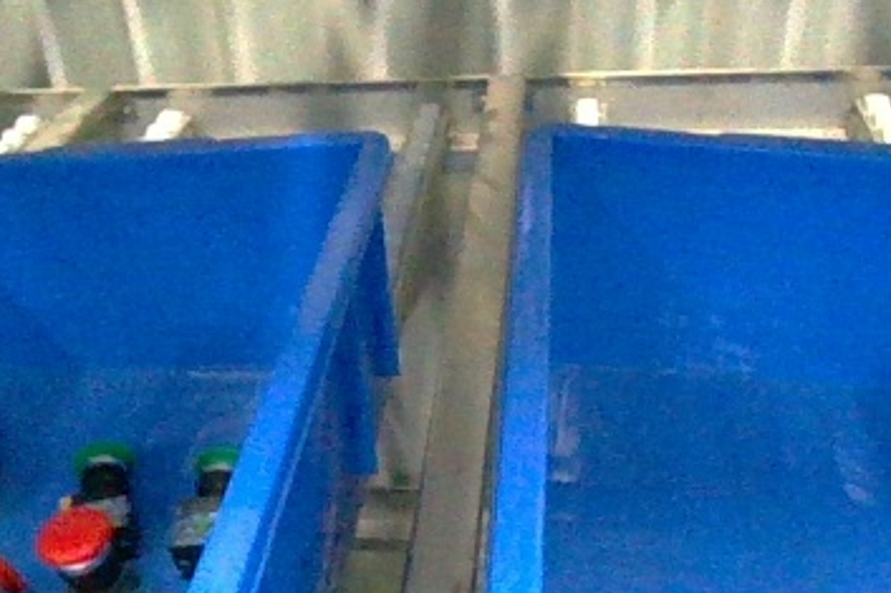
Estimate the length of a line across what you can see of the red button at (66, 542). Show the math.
Physical size ≈ 3.8 cm
Opposite edges: (39, 556), (109, 521)
Apparent size = sqrt((109 - 39)^2 + (556 - 521)^2) = 78 px
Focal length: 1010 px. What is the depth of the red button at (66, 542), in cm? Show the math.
Distance from the camera = focal length * physical size / apparent size = 1010 * 3.8 / 78 = 49.2 cm
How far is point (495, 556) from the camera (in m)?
0.341
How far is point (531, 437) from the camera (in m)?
0.386
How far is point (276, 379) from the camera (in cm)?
42.9
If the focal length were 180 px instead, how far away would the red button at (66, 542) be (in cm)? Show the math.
Distance from the camera = focal length * physical size / apparent size = 180 * 3.8 / 78 = 8.8 cm
